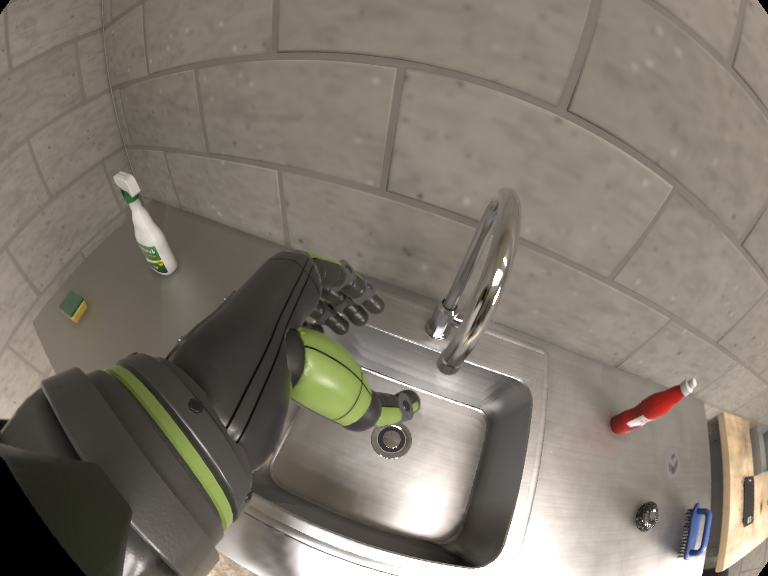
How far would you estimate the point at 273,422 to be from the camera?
2.90 inches

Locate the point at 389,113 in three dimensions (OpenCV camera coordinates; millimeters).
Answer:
(8, -260, 370)

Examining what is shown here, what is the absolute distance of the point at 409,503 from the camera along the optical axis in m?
0.47

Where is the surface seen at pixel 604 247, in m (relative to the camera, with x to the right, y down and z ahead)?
(0.372, -0.068, 0.376)

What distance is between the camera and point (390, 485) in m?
0.50

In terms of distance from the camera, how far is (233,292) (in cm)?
10.2

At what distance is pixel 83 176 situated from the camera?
496mm

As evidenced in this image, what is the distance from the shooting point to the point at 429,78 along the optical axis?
31.1 centimetres

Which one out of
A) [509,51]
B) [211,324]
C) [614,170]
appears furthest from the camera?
[614,170]

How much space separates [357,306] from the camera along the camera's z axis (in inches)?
8.35

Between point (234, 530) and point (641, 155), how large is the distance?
0.81 m

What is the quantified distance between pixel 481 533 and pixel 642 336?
54.2 cm

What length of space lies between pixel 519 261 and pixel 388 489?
524mm

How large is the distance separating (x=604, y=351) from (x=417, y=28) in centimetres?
74.2

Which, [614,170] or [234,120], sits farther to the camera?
[234,120]

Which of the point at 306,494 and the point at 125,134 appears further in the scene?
the point at 125,134

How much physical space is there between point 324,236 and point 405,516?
2.057ft

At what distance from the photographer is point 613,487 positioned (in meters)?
0.35

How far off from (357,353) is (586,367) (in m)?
0.55

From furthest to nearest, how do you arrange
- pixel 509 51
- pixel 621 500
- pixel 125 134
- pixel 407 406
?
pixel 125 134 → pixel 621 500 → pixel 509 51 → pixel 407 406

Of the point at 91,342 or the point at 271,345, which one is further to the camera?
the point at 91,342

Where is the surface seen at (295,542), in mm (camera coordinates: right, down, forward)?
(-130, 373, 284)

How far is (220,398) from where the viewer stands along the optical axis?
0.202 ft
